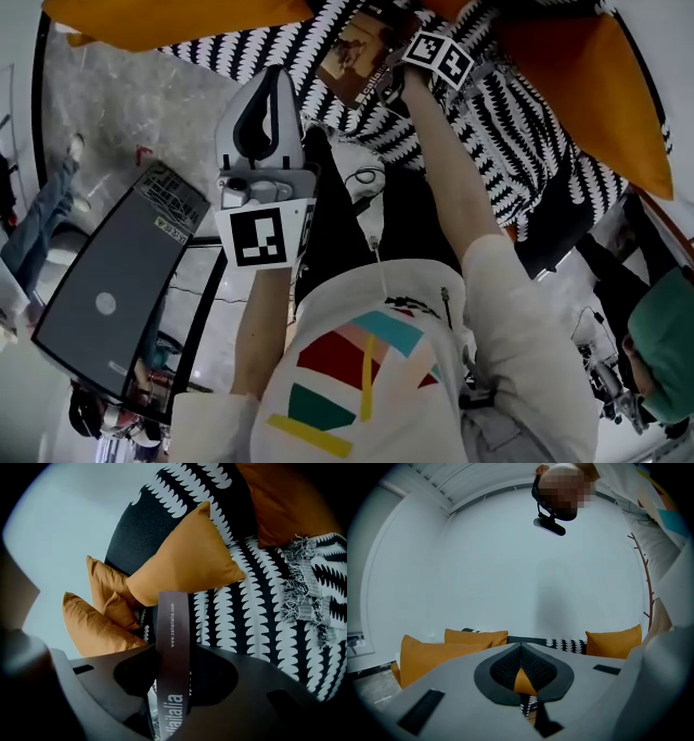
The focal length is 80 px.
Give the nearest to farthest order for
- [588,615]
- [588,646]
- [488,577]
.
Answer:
[588,646] → [588,615] → [488,577]

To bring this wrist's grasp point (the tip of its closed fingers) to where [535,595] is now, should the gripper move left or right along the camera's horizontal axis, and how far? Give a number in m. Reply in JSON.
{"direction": "right", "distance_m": 0.106}

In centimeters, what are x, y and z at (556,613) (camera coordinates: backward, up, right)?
(-54.1, -7.0, 25.4)

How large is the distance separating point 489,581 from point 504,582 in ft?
0.430

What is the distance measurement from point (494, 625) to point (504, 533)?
2.830ft

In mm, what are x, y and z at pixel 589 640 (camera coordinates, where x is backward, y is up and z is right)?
(-363, -213, 395)

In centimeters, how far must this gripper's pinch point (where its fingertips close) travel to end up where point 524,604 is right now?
48.1

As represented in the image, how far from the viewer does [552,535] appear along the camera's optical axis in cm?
56.5

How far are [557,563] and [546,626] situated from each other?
47.4 cm

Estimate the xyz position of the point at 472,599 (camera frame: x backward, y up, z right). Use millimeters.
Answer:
(-685, 28, -431)

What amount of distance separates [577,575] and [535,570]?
31.5 centimetres

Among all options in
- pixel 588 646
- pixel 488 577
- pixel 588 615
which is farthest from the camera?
pixel 488 577

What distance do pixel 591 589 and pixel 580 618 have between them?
234 mm

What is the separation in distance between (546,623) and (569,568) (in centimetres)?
44.6

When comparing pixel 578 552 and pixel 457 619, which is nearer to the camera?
pixel 578 552

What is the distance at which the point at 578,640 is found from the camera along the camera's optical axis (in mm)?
476

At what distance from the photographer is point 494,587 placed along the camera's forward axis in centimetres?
64.5

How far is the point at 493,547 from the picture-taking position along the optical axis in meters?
0.672

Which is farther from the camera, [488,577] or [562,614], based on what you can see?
[488,577]

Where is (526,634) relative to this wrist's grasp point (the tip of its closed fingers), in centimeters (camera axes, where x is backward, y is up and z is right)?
(-46.5, -17.0, 3.7)

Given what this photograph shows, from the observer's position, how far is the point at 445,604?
0.768m

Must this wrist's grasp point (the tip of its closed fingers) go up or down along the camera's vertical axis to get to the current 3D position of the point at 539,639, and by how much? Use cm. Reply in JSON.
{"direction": "down", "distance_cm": 20.2}

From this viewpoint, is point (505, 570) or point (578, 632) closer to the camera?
point (578, 632)

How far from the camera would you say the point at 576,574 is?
0.523 metres

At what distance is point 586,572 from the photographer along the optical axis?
0.508 metres

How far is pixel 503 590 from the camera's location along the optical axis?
62.7cm

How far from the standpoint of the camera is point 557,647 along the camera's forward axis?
1.535 feet
